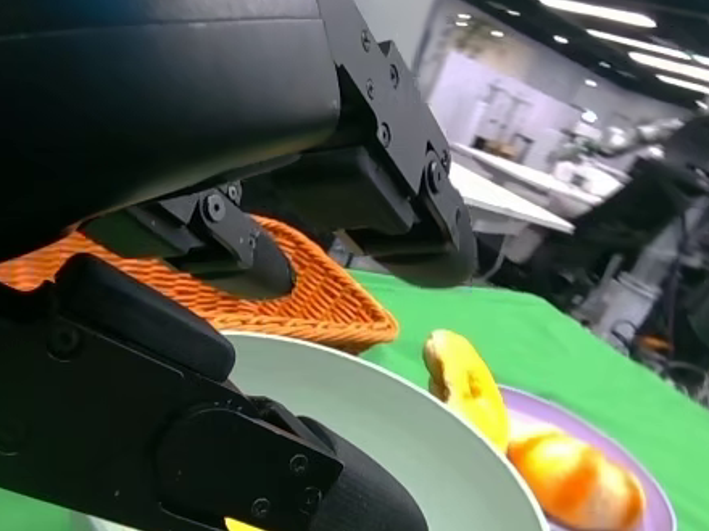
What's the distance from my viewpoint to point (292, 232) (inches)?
22.2 in or so.
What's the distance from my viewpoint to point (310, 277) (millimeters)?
It's roughly 532 mm from the lens.
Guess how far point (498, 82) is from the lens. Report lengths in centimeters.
Estimated at 612.9 cm.
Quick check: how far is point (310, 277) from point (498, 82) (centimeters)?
The distance is about 603.1 cm.
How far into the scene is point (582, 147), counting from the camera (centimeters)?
Somewhere near 256.3 cm.
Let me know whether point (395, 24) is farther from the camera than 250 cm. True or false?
False.
